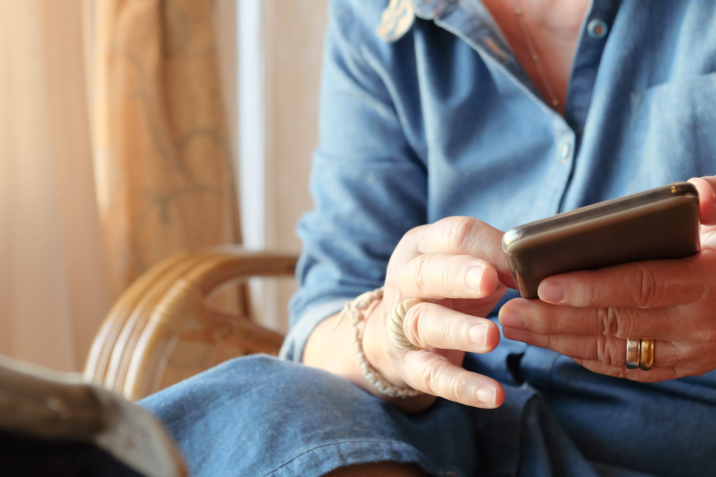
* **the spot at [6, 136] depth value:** 77 cm
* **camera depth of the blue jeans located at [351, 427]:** 45 cm
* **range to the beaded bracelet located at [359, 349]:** 53 cm
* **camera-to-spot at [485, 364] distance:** 59 cm
